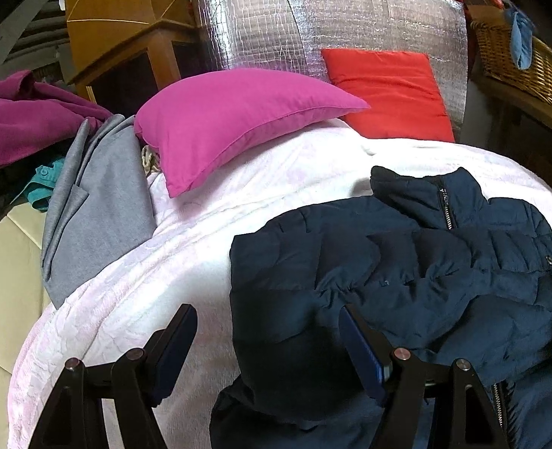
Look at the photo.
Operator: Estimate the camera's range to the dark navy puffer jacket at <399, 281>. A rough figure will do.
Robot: 0.15 m.
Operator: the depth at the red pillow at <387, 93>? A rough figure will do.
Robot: 0.57 m.
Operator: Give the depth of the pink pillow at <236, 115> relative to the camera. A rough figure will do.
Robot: 0.30 m.
